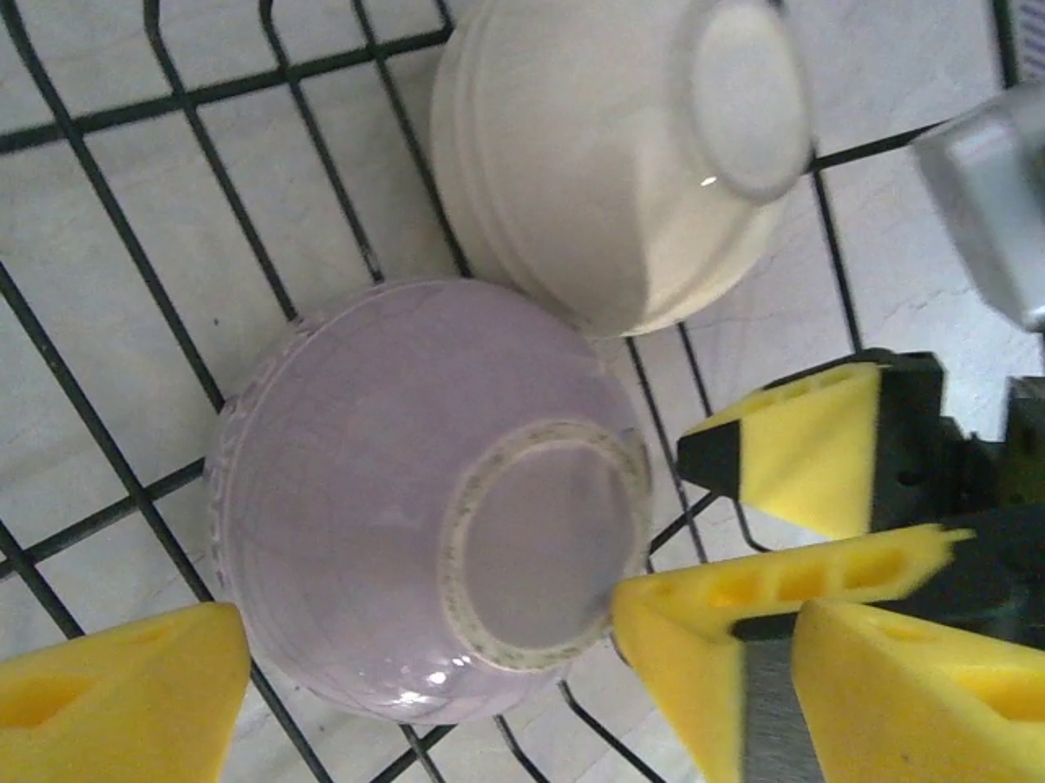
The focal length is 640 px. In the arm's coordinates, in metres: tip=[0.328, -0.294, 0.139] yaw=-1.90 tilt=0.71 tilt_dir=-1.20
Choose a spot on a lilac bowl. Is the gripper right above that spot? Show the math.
Lilac bowl: pixel (361, 491)
Where the gripper would land: (430, 584)
Error right in the image ≈ -0.009 m
Error up in the image ≈ 0.017 m
Image right, in the arm's axes = (cos(yaw), sin(yaw)) = (cos(-1.90), sin(-1.90)) = (-0.323, -0.946)
Image up, in the arm's axes = (-sin(yaw), cos(yaw)) = (0.946, -0.323)
Move = error right × image right + error up × image up = -0.009 × (-0.323, -0.946) + 0.017 × (0.946, -0.323) = (0.019, 0.003) m
Goal = tip + move = (0.328, -0.294) + (0.019, 0.003) = (0.347, -0.291) m
Length of the move = √(0.019² + 0.003²) = 0.019 m
Lined up (within 0.02 m)? 0.019 < 0.02, so yes
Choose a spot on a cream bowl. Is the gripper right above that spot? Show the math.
Cream bowl: pixel (604, 147)
Where the gripper would land: (430, 584)
Error right in the image ≈ 0.050 m
Error up in the image ≈ 0.091 m
Image right, in the arm's axes = (cos(yaw), sin(yaw)) = (cos(-1.90), sin(-1.90)) = (-0.323, -0.946)
Image up, in the arm's axes = (-sin(yaw), cos(yaw)) = (0.946, -0.323)
Move = error right × image right + error up × image up = 0.050 × (-0.323, -0.946) + 0.091 × (0.946, -0.323) = (0.070, -0.077) m
Goal = tip + move = (0.328, -0.294) + (0.070, -0.077) = (0.398, -0.371) m
Length of the move = √(0.070² + (-0.077)²) = 0.104 m
Lined up (within 0.02 m)? 0.104 ≥ 0.02, so no
